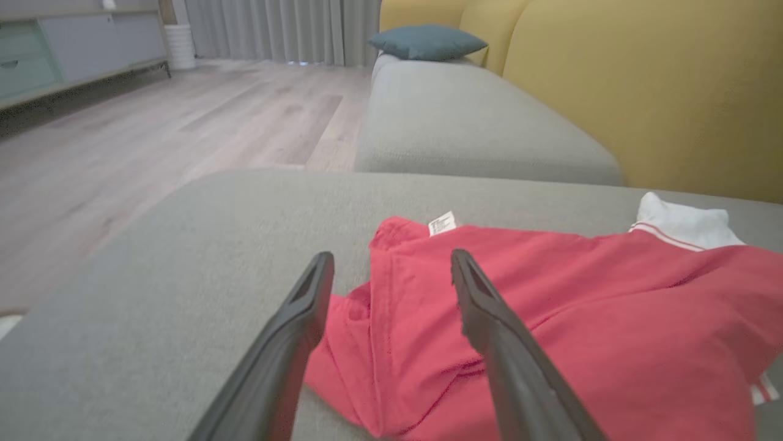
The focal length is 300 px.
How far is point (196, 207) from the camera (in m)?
0.333
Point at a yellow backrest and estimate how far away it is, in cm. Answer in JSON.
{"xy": [642, 92], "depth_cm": 61.3}
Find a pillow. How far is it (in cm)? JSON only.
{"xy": [426, 41], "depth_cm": 145.2}
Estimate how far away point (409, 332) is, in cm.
18.7
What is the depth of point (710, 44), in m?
0.477
